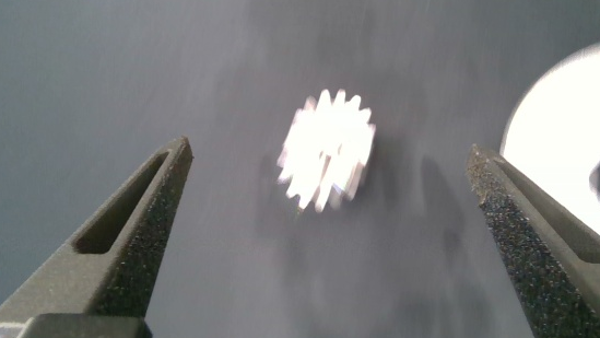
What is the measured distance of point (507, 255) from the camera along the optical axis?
0.100m

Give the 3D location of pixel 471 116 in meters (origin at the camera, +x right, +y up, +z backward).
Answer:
(0.108, 0.033, -0.221)

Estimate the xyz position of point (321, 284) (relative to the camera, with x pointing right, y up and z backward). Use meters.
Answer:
(0.015, -0.079, -0.243)

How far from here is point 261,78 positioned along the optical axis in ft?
0.769

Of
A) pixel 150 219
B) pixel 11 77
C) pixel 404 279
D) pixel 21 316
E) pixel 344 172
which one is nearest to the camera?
pixel 21 316

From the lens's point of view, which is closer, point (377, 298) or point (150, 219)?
point (150, 219)

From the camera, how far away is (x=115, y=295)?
7.3cm

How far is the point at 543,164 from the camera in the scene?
0.702ft

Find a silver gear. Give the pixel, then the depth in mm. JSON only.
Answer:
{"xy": [327, 162], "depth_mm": 216}

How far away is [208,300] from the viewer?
0.253m

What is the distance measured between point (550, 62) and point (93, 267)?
0.836 feet

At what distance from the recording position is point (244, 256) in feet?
0.812

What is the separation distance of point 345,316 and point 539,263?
0.582ft

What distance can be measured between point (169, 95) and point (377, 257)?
0.179 metres

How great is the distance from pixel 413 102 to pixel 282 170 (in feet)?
0.313

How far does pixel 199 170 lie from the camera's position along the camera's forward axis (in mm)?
245

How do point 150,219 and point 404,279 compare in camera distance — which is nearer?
point 150,219

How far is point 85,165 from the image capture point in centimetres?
25.4
